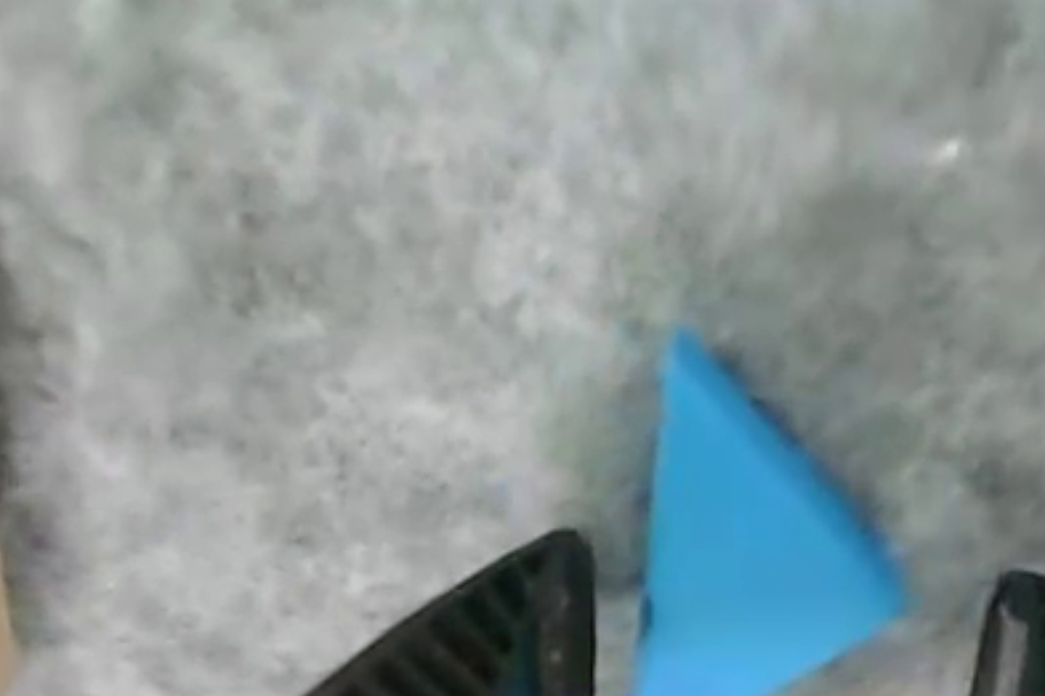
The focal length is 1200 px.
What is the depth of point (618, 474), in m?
0.113
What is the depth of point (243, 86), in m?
0.097
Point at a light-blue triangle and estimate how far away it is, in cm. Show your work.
Location: (743, 543)
Endpoints: (648, 547), (902, 571)
Apparent size = √((902 − 648)² + (571 − 547)²) = 255 px
Actual size ≈ 2.5 cm
Distance = focal length × actual size / apparent size = 1200 × 2.5 / 255 = 11.8 cm
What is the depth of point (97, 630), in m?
0.125
